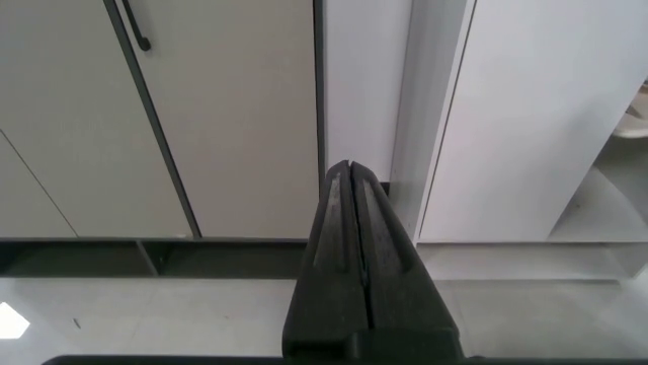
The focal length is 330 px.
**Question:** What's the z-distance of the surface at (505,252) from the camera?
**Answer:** 0.720 meters.

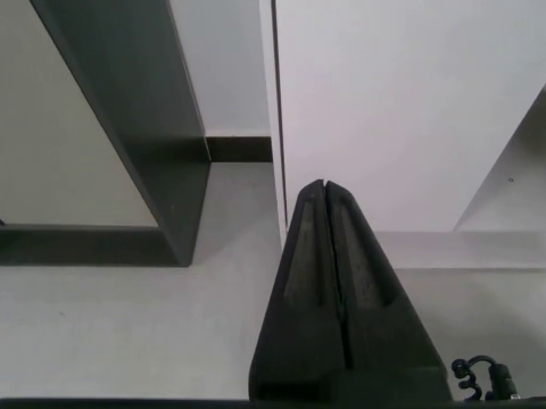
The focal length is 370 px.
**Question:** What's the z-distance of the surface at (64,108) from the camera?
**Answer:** 0.378 meters.

